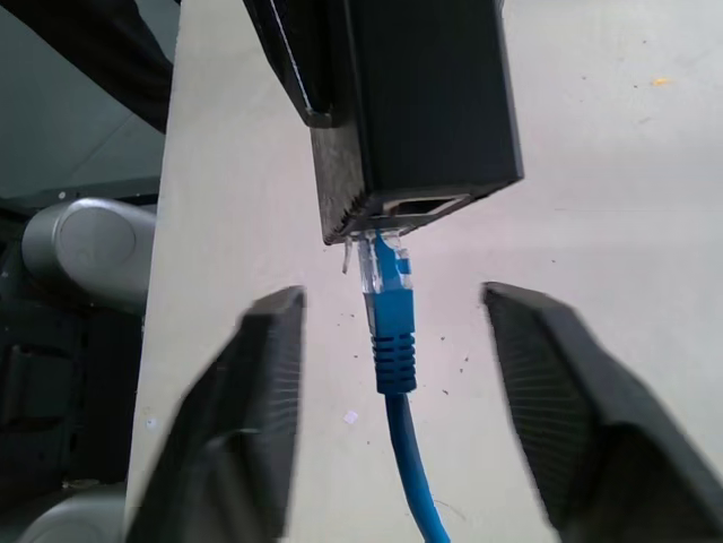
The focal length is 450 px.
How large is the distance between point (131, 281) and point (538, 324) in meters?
0.33

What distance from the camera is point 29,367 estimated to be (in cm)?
30.5

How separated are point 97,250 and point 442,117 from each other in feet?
1.15

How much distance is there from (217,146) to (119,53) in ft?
2.59

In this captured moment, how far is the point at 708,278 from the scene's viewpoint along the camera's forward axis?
0.582ft

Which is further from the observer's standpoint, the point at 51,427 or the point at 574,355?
the point at 51,427

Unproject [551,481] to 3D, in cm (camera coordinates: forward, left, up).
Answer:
(7.3, -3.2, -3.5)

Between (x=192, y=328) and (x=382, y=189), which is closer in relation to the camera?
(x=382, y=189)

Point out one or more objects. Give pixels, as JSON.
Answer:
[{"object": "blue Ethernet cable", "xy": [395, 339]}]

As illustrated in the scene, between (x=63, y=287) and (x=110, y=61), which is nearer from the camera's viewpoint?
(x=63, y=287)

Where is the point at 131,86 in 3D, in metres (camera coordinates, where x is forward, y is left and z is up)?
(0.863, 0.438, 0.361)

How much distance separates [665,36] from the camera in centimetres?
20.9

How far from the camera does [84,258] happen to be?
13.22 inches

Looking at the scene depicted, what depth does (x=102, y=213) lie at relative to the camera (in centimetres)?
34.8

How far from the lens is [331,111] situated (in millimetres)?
68

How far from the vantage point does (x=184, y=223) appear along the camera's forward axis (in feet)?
0.69

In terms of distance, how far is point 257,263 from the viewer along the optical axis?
0.667 ft

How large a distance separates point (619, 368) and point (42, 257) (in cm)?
38.6
